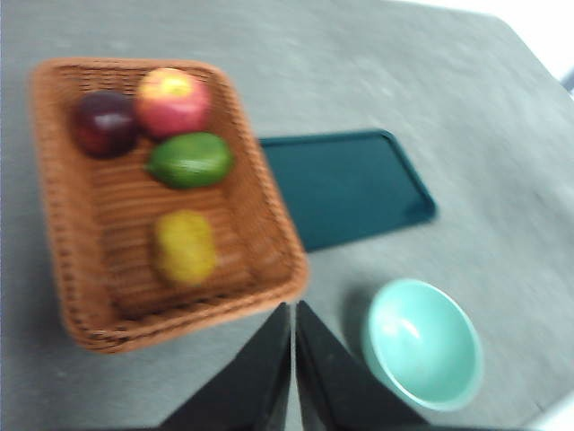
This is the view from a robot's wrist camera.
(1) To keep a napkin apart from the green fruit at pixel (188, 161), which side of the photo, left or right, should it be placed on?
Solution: right
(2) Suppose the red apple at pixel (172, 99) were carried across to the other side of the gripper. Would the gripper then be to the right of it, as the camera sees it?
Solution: no
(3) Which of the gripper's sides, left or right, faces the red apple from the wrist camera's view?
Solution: left
